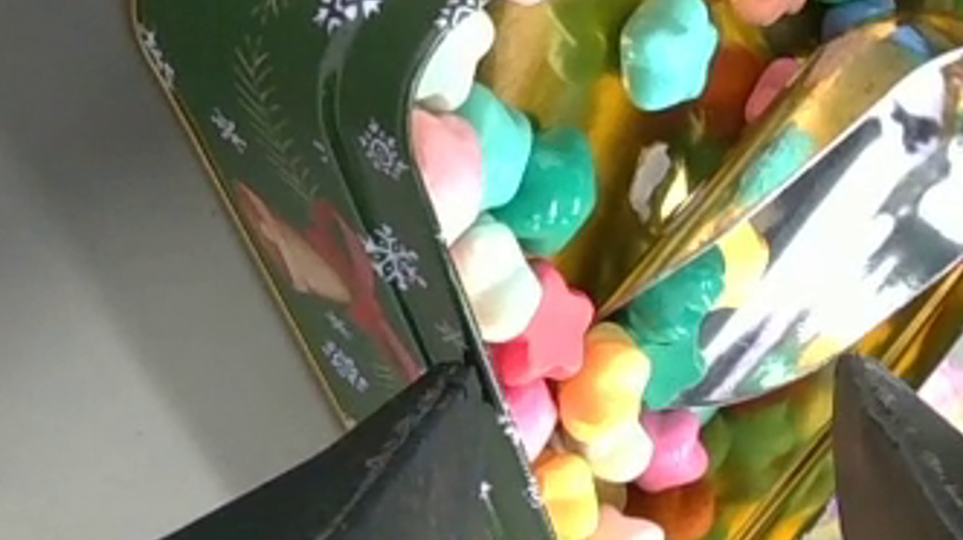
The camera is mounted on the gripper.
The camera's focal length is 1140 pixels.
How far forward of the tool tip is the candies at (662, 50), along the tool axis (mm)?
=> 76 mm
